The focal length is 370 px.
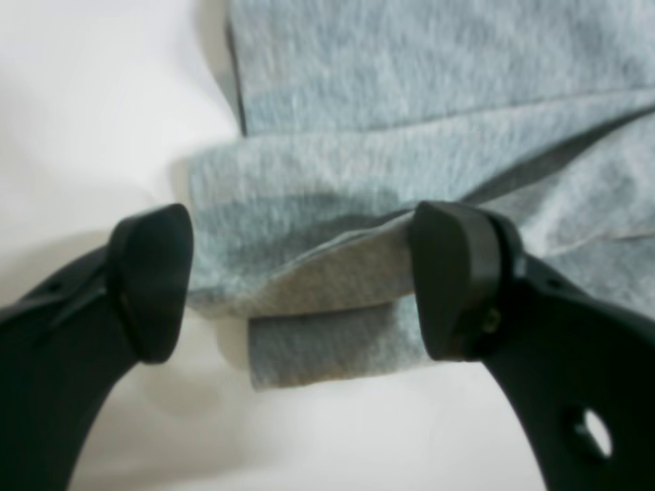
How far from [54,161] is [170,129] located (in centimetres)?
5.6

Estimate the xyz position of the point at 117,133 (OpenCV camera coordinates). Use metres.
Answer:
(-0.090, -0.048, 0.155)

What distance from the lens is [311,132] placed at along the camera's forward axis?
14.4 centimetres

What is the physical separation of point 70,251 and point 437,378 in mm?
165

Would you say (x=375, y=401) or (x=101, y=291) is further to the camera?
(x=375, y=401)

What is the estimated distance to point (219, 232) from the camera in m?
0.142

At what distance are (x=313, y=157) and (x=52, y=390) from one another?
105 mm

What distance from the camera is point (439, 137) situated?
139 millimetres

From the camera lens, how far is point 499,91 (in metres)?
0.141

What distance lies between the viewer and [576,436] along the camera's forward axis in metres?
0.065

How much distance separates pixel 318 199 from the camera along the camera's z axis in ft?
0.457

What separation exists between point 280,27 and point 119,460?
0.650 feet

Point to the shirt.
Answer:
[413,82]

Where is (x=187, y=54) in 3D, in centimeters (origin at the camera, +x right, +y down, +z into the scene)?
(-5.8, -8.0, 15.2)

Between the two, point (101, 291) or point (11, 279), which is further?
point (11, 279)

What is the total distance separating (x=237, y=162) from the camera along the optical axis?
0.139 meters

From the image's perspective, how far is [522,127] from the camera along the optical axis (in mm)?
137
